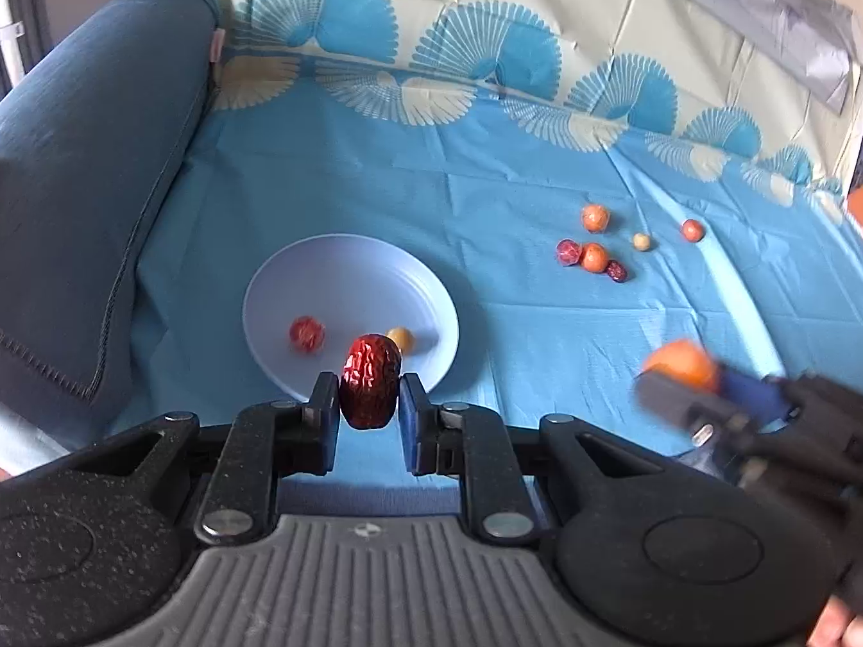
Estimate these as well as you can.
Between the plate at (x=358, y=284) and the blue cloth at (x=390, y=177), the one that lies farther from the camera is the blue cloth.
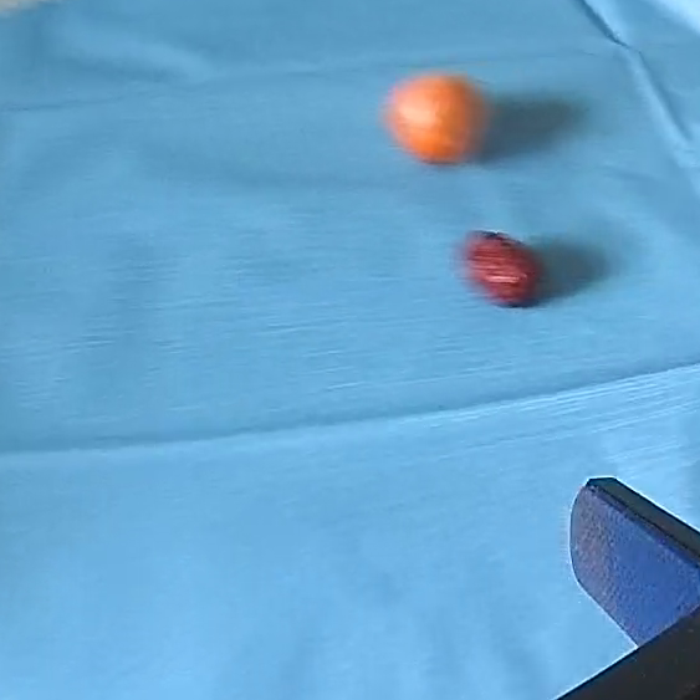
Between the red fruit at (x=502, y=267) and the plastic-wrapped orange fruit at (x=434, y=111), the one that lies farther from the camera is the plastic-wrapped orange fruit.
